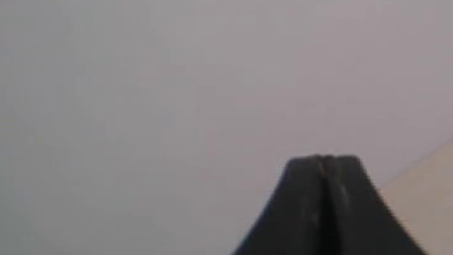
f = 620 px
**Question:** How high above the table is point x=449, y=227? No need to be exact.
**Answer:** It's 0 centimetres up.

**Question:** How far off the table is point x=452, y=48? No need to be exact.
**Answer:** It's 9 centimetres up.

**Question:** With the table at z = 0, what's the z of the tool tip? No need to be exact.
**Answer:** The tips are 25 centimetres up.

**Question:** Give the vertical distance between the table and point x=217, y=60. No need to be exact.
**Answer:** It's 24 centimetres up.

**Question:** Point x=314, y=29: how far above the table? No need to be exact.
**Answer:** Its height is 20 centimetres.

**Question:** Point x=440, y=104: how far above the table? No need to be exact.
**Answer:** Its height is 4 centimetres.

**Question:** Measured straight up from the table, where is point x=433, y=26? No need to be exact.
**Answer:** Its height is 12 centimetres.

